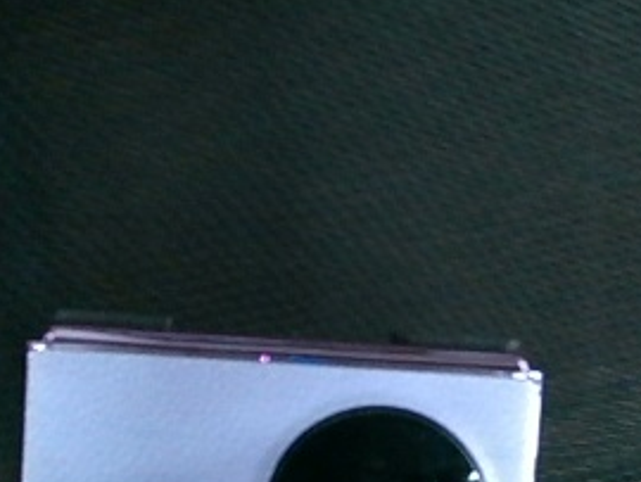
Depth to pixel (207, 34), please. 28.4 cm
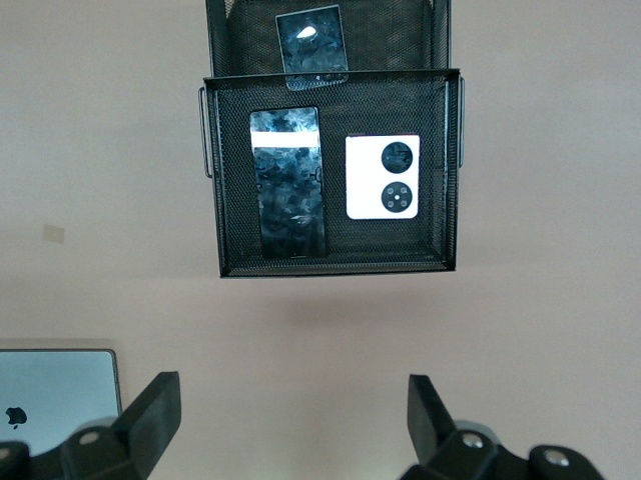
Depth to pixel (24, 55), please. 51.2 cm
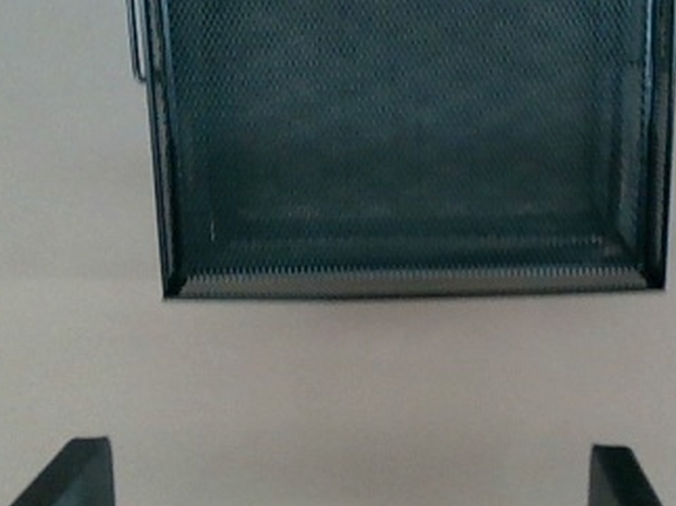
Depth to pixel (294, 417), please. 59.1 cm
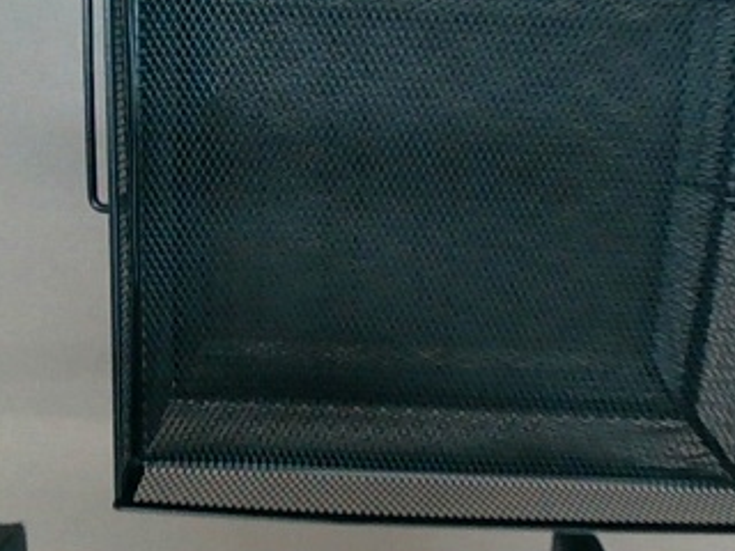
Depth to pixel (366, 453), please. 35.6 cm
